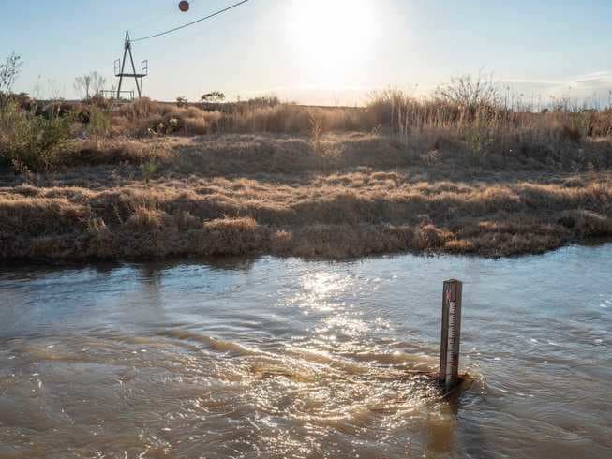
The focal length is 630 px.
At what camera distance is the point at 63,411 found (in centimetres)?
439

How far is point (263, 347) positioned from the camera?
18.1ft

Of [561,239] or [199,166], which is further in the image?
[199,166]

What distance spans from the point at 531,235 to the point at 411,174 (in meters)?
4.05

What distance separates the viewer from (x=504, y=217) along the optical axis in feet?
33.6

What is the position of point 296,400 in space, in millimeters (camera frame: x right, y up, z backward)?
(-67, -1221, -4513)

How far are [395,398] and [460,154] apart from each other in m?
11.1

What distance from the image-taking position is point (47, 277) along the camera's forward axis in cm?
794

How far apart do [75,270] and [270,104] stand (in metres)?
12.5

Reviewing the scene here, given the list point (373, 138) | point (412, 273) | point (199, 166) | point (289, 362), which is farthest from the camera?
point (373, 138)

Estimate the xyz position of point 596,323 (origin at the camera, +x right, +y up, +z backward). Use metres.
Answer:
(2.82, -0.91, -6.08)

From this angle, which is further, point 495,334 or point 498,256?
point 498,256

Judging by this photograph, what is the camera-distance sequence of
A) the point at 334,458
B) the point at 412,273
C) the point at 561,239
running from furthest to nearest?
1. the point at 561,239
2. the point at 412,273
3. the point at 334,458

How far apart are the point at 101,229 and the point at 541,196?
7.55m

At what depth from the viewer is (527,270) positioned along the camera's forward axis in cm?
818

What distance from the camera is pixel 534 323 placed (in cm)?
607

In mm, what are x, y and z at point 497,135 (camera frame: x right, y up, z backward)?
(4841, 2385, -15878)

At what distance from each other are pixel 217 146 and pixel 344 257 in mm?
6336

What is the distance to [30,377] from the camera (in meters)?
4.92

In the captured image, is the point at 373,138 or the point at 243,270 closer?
the point at 243,270

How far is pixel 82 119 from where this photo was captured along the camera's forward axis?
1826cm

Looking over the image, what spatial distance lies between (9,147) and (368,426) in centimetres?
1050

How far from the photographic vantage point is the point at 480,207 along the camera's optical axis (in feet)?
35.1
